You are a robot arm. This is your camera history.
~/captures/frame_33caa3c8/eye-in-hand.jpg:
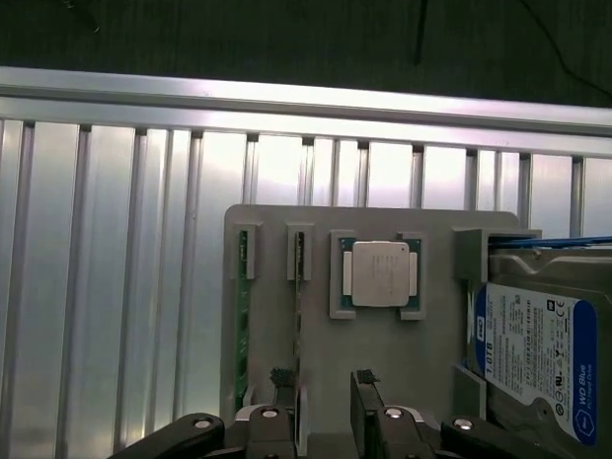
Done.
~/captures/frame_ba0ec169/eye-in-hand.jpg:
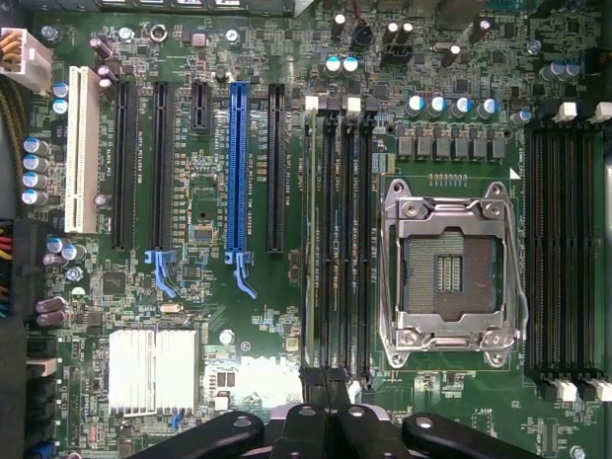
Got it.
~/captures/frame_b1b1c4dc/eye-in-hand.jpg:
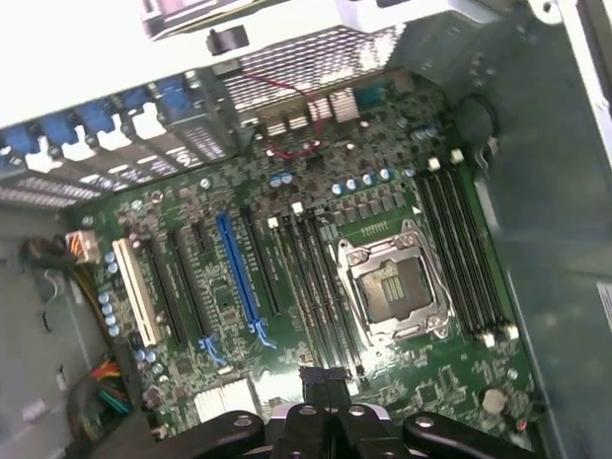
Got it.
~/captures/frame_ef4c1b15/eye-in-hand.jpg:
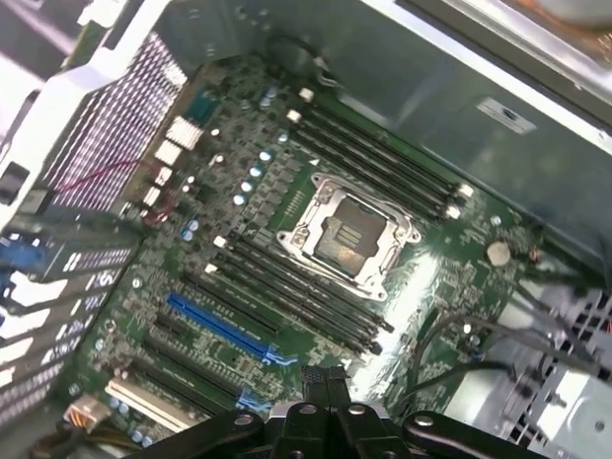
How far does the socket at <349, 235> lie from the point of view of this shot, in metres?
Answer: The socket at <349, 235> sits about 0.320 meters away.
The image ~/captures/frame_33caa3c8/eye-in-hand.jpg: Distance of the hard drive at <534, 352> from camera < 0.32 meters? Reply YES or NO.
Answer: YES
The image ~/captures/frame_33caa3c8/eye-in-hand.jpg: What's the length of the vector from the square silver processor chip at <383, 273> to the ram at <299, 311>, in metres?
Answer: It comes to 0.060 meters.
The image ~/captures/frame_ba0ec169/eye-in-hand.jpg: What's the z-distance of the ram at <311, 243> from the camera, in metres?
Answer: Close to 0.212 meters.
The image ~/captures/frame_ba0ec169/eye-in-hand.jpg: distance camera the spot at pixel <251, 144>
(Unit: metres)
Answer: Close to 0.216 meters.
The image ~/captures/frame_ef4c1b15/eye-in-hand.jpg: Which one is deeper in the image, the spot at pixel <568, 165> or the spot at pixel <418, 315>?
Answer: the spot at pixel <418, 315>
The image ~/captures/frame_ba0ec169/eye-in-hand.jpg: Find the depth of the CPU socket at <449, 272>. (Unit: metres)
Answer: 0.214 meters or so.
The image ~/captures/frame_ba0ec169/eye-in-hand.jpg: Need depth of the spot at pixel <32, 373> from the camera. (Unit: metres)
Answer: Roughly 0.195 meters.
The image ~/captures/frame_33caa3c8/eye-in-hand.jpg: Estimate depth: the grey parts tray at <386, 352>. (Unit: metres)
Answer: It's about 0.265 meters away.
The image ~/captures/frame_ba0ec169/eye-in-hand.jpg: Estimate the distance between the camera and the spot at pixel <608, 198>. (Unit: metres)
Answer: The depth is 0.220 meters.
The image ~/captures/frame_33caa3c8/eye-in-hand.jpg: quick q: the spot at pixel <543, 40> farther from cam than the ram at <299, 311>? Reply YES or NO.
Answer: YES
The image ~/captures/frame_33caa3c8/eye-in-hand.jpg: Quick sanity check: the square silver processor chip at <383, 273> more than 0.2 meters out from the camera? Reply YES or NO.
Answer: YES
